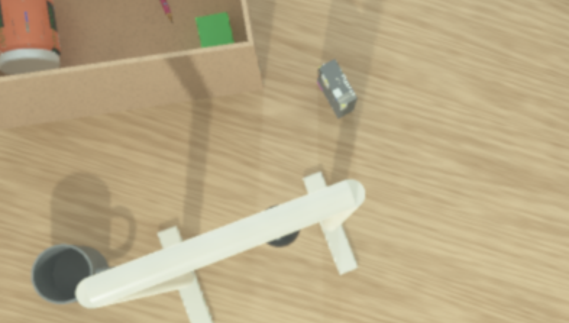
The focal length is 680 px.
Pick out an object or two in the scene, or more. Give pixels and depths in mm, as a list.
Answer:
- mug (65, 271): 1048 mm
- jar (22, 28): 1014 mm
- box (336, 89): 995 mm

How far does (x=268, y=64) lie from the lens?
109.0 cm

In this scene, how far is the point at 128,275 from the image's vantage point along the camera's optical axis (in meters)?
0.58

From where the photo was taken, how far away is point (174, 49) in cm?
109.4

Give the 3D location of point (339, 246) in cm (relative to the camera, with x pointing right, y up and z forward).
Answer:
(8.6, -13.2, 103.3)

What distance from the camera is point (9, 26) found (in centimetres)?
101.3

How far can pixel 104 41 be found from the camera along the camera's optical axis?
109.9 cm

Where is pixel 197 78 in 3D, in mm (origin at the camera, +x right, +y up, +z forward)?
(-118, 113, 975)

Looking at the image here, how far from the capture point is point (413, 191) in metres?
1.05

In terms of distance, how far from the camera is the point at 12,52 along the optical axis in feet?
3.32

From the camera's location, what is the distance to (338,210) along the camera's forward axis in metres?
0.58
